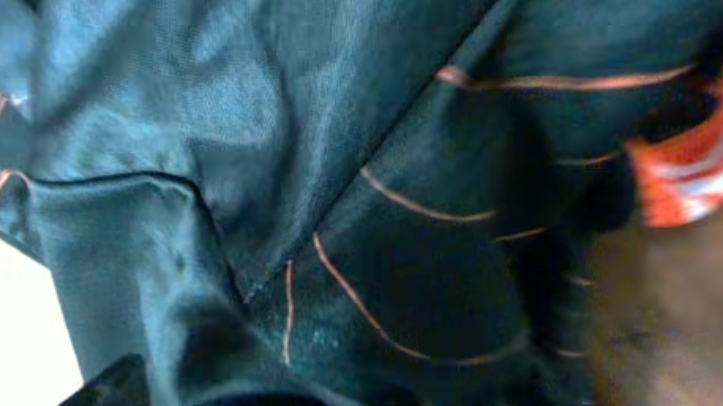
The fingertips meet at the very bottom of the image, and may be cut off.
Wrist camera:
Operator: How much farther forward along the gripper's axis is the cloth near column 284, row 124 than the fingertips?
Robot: The axial distance from the jaws to the cloth near column 284, row 124 is 1.5 cm.
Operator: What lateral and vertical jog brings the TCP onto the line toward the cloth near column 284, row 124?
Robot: Getting the TCP in line with the cloth near column 284, row 124 takes 0.3 cm to the left and 4.7 cm up.
